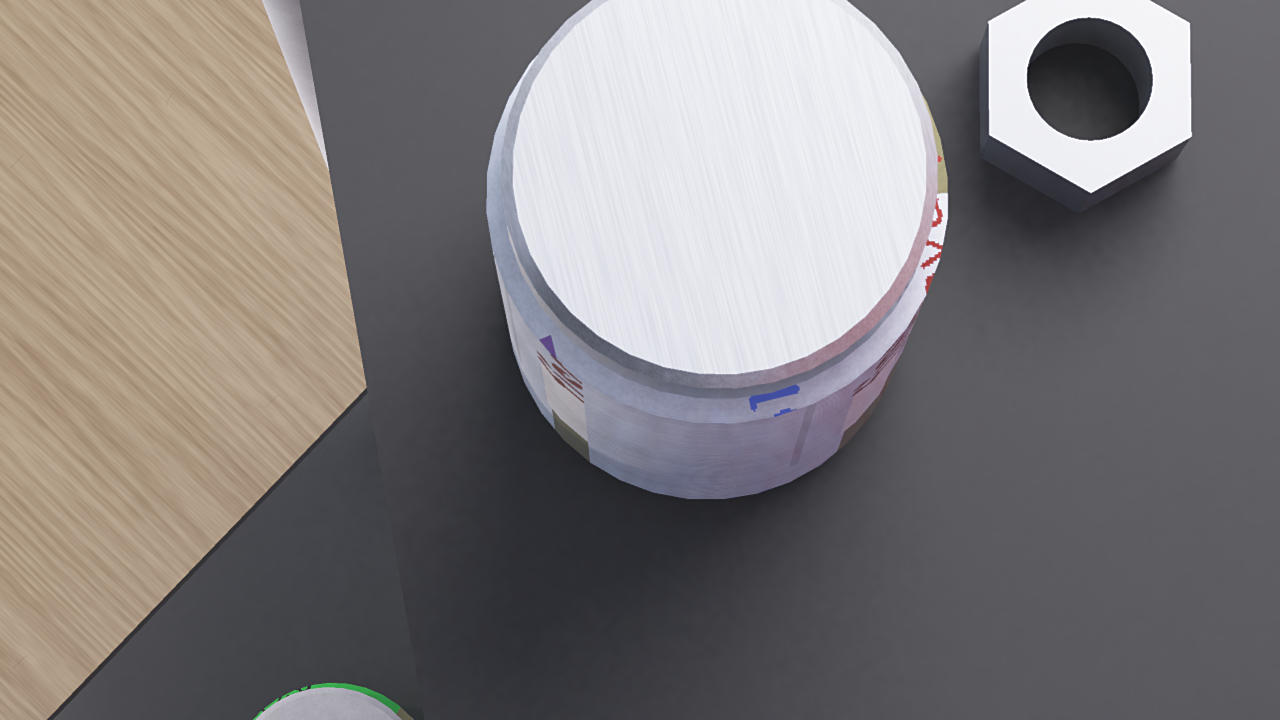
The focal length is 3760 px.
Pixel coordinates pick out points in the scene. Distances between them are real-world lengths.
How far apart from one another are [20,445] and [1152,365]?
1313 millimetres

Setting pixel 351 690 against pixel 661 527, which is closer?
pixel 661 527

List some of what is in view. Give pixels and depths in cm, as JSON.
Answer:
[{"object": "nut", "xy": [1059, 155], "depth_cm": 71.5}]

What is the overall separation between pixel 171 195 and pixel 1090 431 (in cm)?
131.3

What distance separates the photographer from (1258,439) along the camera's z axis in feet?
2.384

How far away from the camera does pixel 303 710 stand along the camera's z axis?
119.9cm

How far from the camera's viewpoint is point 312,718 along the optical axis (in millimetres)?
1198

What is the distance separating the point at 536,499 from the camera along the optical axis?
2.378 ft

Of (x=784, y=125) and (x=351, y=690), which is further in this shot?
(x=351, y=690)

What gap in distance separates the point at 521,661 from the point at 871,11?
0.145 metres

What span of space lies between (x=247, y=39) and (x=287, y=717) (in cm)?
86.2

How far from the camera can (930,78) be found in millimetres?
738

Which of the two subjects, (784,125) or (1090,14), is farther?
(1090,14)

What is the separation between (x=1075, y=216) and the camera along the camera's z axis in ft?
2.407

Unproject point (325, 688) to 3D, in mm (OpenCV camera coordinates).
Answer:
(-101, 105, 1201)

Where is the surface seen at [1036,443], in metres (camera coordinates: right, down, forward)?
(0.077, 0.016, 0.726)

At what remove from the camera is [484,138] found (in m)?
0.736

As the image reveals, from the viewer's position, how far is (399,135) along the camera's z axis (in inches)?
28.98
